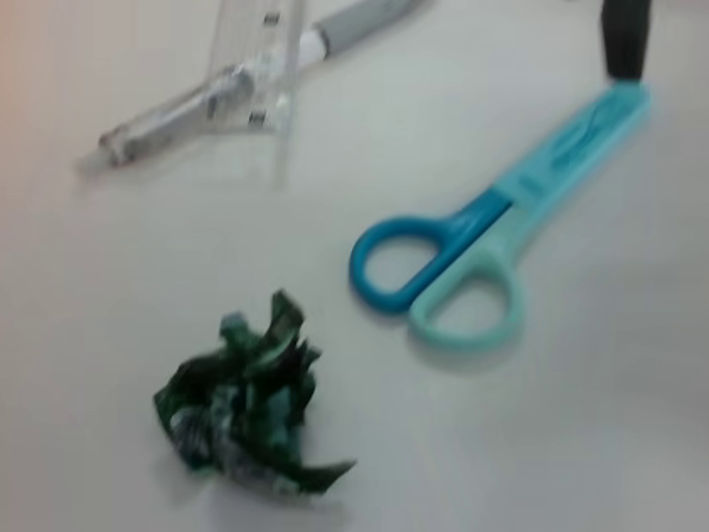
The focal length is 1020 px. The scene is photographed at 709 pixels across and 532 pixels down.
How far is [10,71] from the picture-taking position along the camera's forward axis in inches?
13.65

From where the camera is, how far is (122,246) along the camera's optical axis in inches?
12.07

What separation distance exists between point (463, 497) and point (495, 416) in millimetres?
25

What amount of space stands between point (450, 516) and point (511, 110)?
0.466ft

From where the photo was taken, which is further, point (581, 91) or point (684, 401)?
point (581, 91)

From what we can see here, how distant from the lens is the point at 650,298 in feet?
0.989

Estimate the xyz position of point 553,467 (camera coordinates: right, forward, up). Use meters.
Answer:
(0.052, 0.271, -0.053)

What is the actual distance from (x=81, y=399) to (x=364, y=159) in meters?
0.117

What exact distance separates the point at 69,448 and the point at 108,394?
18 millimetres

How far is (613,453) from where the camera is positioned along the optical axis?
0.897ft

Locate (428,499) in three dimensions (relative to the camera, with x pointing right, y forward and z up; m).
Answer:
(0.019, 0.265, -0.060)

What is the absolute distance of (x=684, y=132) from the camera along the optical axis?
33.8 cm

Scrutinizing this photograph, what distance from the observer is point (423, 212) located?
31.7 centimetres

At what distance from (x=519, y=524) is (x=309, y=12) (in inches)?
7.60

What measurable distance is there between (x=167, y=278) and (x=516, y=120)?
125mm

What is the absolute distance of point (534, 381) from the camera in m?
0.285

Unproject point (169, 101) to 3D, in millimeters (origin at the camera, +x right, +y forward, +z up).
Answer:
(-62, 340, 55)

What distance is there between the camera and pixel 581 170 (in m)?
0.319

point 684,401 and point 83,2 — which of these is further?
point 83,2

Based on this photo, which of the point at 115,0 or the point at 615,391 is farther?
the point at 115,0

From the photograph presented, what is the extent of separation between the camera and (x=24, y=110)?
337 mm
